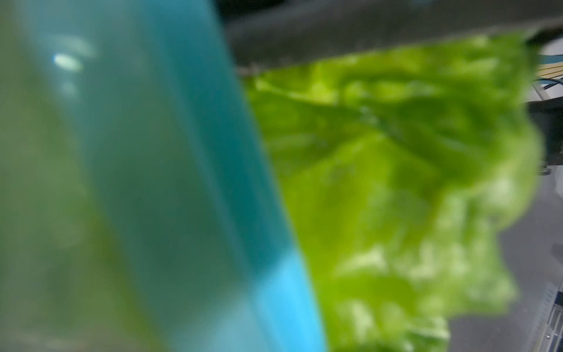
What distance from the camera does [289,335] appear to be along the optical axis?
62 millimetres

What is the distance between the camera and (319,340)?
67 millimetres

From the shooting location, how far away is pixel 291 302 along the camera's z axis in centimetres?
6.5

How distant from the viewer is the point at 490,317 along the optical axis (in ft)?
1.310

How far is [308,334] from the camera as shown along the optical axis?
0.065m

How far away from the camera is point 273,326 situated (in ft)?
0.212
